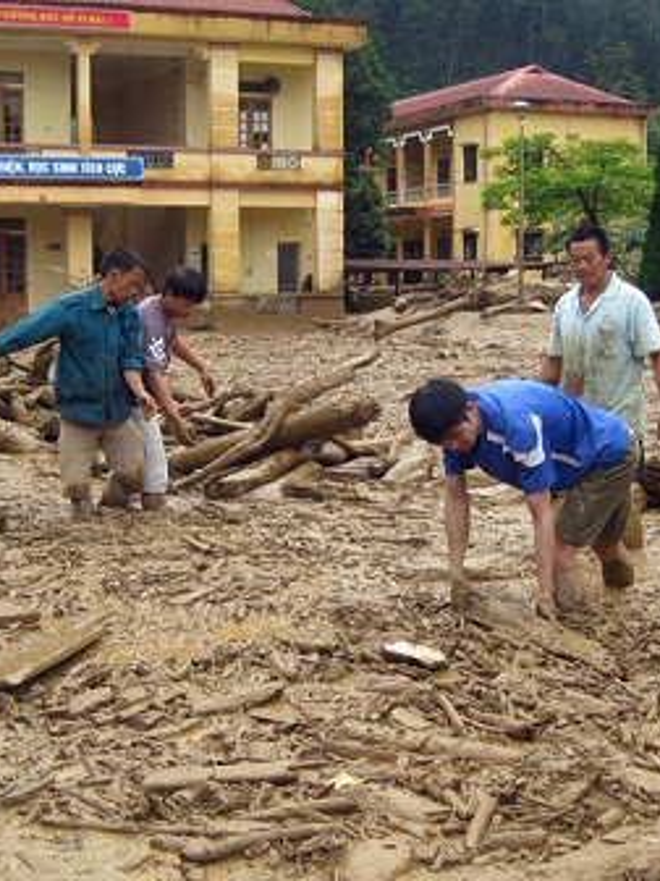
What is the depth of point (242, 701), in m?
5.809
